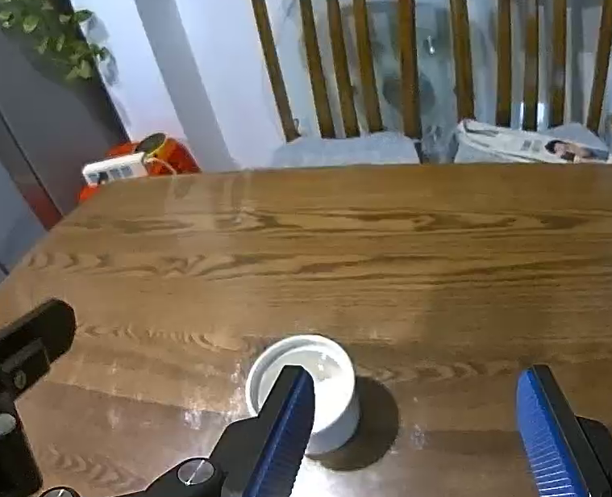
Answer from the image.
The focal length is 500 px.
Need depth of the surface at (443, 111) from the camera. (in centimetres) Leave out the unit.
124.4
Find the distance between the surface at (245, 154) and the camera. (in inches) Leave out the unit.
67.0
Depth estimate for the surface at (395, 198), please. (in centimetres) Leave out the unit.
53.8
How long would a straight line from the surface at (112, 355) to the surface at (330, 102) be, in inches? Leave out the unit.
36.7
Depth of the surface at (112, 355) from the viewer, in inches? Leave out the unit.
19.3
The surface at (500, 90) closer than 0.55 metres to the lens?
No
